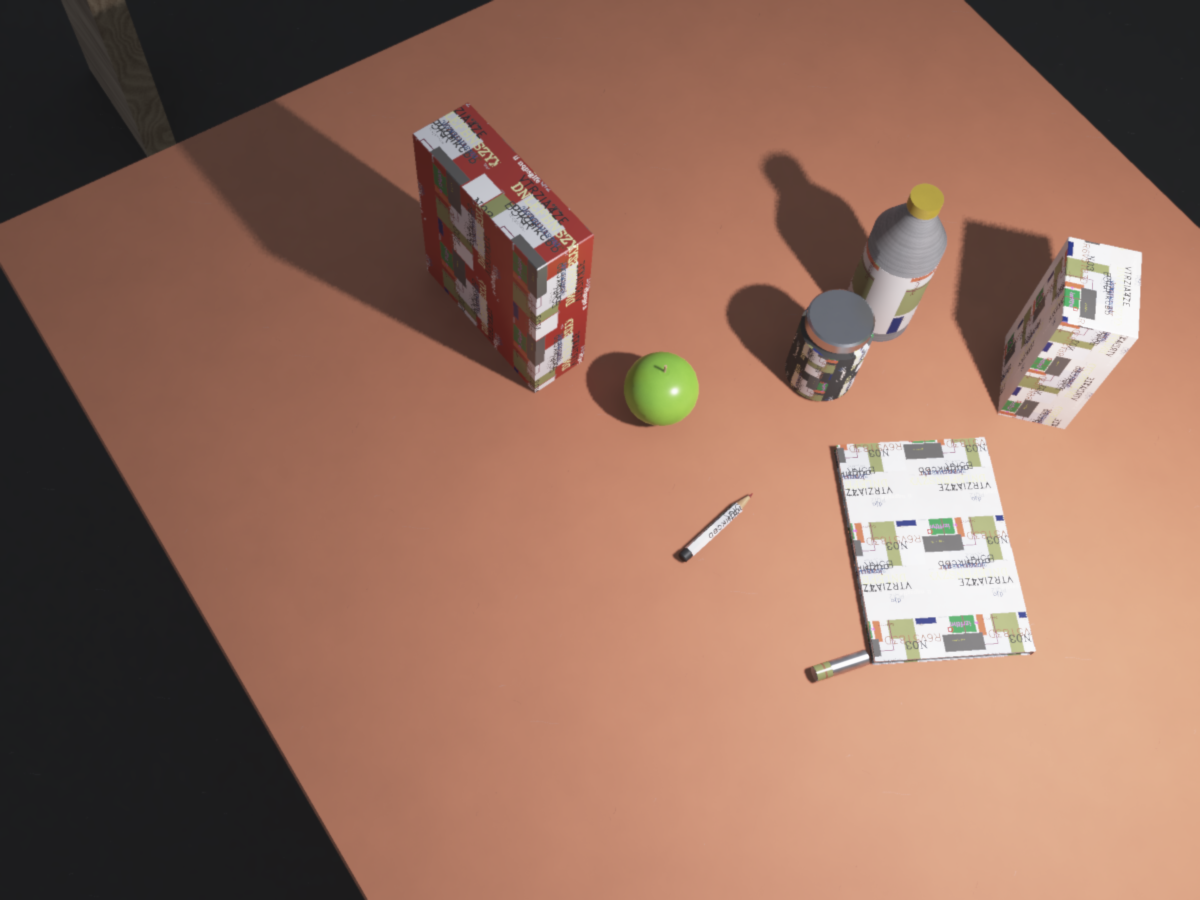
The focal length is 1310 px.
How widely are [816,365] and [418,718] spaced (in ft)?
1.575

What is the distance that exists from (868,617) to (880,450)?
16.9 centimetres

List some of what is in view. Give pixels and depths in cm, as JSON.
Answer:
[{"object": "pencil", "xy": [713, 529], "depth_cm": 119.9}, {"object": "bottle", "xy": [901, 260], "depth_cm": 119.2}]

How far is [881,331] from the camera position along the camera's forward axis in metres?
1.293

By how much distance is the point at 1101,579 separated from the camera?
3.967ft

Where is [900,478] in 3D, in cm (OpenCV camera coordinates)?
(28.2, 2.7, 123.2)

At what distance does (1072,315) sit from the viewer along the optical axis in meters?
1.131

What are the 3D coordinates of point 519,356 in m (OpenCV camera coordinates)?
(-0.076, -0.088, 1.238)

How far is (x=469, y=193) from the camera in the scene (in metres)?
1.108

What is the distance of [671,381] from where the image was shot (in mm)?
1205

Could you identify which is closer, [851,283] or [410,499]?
[410,499]

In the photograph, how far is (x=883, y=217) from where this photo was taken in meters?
1.204

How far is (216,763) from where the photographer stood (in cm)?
179.1

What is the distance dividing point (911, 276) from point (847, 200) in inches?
8.25

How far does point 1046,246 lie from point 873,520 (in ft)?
1.273

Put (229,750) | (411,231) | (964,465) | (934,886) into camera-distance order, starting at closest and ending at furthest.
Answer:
(934,886) < (964,465) < (411,231) < (229,750)

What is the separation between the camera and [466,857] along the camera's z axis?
3.506 ft

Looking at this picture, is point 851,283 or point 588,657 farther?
point 851,283
